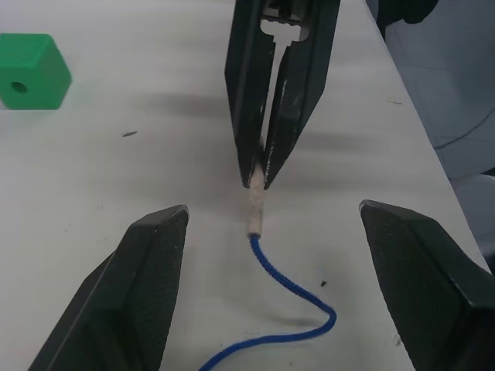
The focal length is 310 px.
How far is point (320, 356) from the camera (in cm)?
10.0
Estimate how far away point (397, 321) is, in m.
0.08
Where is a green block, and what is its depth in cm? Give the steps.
Position in the image: (31, 71)
Edges: (35, 34), (35, 109)
Span in the image = 109 - 34 = 75 px
Real span: about 4.0 cm
Depth = focal length * real span / span in the image = 310 * 4.0 / 75 = 16.5 cm
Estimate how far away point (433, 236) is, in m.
0.07
